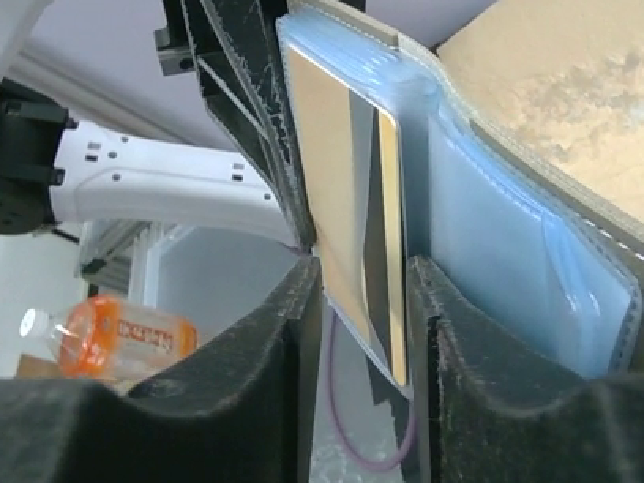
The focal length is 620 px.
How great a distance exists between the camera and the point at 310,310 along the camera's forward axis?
113 mm

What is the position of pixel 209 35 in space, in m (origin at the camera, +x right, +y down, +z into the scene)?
(-0.039, -0.071, 0.211)

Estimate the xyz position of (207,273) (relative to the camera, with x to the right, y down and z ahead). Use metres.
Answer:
(-0.157, 0.044, 0.878)

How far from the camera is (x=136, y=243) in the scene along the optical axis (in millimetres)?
1092

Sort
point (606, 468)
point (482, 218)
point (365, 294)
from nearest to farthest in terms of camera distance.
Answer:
point (606, 468) → point (482, 218) → point (365, 294)

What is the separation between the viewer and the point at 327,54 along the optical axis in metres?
0.146

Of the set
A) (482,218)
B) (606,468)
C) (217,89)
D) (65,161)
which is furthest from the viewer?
(65,161)

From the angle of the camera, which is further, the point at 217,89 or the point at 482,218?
the point at 217,89

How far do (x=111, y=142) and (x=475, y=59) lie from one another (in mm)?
386

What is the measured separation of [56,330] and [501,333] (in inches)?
27.93

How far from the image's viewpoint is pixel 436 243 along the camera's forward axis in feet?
0.450

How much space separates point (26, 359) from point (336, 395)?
2545 millimetres

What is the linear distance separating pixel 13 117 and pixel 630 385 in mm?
483

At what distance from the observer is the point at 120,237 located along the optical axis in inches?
48.08

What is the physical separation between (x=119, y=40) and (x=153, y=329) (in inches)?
13.35

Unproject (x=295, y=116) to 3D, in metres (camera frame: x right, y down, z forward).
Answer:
(-0.007, -0.036, 0.178)

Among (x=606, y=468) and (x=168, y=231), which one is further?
(x=168, y=231)

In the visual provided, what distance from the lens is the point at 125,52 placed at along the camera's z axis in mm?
717

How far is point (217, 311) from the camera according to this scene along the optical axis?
82.1cm

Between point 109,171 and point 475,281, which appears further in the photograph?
point 109,171

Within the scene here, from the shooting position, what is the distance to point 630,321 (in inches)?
3.73

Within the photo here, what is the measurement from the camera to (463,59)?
0.658 meters

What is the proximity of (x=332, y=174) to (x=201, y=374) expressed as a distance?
0.093 meters
